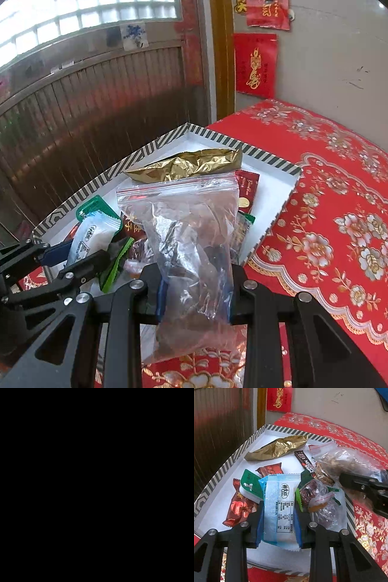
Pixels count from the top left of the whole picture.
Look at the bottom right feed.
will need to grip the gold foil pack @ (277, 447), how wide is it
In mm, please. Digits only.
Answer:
42
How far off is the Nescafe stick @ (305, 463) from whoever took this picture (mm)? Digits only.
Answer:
228
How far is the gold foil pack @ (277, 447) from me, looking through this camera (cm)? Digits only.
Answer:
23.9
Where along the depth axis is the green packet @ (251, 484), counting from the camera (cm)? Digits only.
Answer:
13.6
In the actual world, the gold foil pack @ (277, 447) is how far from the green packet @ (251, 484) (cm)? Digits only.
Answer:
13.3
